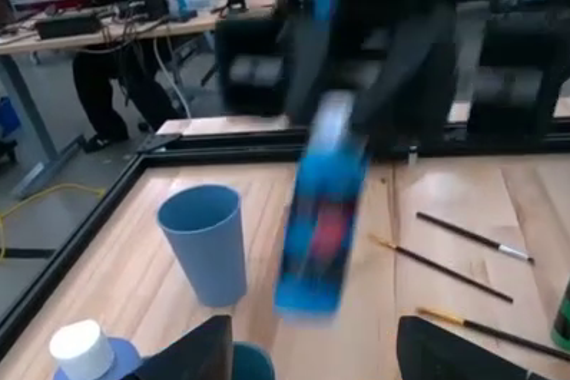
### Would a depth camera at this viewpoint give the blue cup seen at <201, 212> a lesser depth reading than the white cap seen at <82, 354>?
no

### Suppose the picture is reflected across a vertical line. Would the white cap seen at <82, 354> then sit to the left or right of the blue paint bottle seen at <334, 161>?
right

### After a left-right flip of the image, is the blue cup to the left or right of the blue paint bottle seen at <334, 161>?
right

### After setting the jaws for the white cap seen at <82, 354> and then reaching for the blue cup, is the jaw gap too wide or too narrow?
too narrow

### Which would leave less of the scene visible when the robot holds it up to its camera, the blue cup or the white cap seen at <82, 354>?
the blue cup

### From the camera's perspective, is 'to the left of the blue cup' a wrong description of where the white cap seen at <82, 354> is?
no

